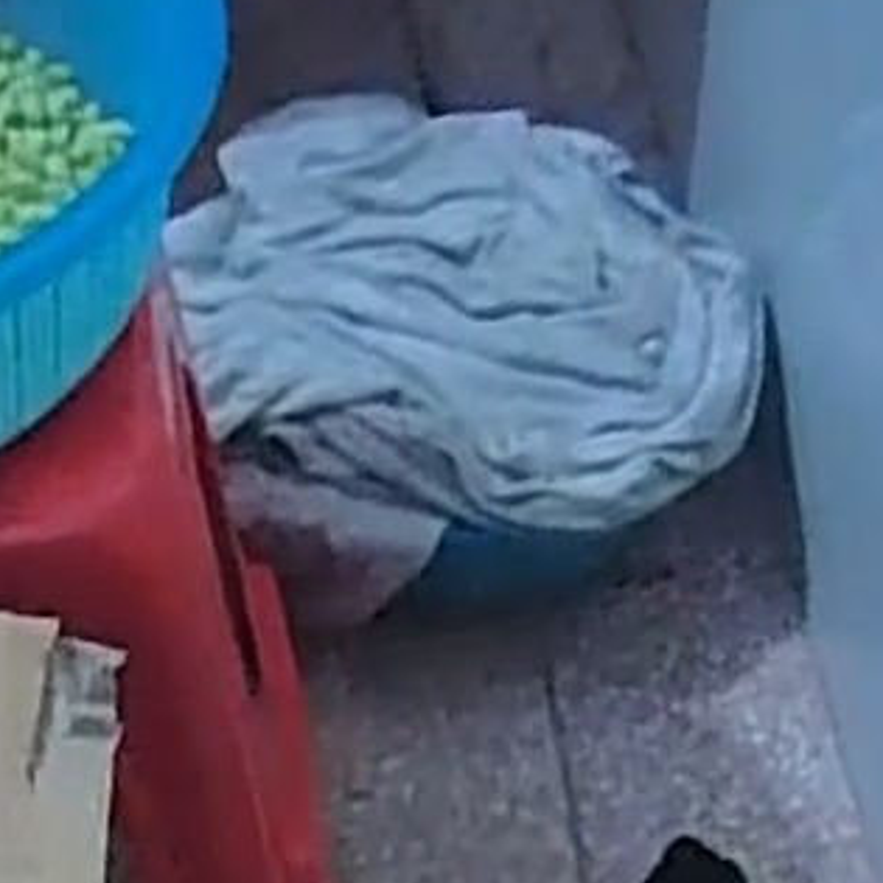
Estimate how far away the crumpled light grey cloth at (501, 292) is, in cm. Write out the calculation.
Endpoints: (180, 318), (766, 318)
Physical span ≈ 39.0 cm
Span in the image = 766 − 180 = 586 px
Focal length ≈ 2060 px
Depth = focal length × physical span / span in the image = 2060 × 39.0 / 586 = 137.1 cm
